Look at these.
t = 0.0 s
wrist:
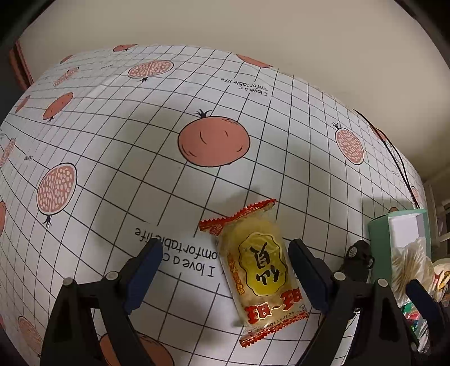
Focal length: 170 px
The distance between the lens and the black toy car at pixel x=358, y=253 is 0.11 m.
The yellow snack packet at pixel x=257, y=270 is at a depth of 0.10 m.
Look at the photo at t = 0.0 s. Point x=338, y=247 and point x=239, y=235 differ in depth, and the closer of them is point x=239, y=235.
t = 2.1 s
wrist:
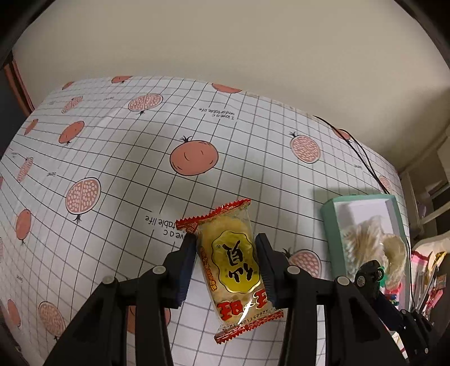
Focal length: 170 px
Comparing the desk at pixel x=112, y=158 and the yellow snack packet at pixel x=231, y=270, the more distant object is the desk.
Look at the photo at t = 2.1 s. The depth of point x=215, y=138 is 0.27 m.
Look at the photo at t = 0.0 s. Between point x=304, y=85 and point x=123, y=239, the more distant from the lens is point x=304, y=85.
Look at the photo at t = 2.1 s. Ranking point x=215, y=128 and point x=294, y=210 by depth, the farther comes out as point x=215, y=128.
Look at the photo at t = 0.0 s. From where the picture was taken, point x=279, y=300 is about 0.09 m away.
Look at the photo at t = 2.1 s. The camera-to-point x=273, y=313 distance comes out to 0.10 m.
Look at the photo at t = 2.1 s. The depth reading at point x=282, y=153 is 0.27 m.
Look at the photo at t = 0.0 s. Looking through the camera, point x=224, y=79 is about 0.20 m away.
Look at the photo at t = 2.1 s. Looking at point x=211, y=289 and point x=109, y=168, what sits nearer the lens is point x=211, y=289.
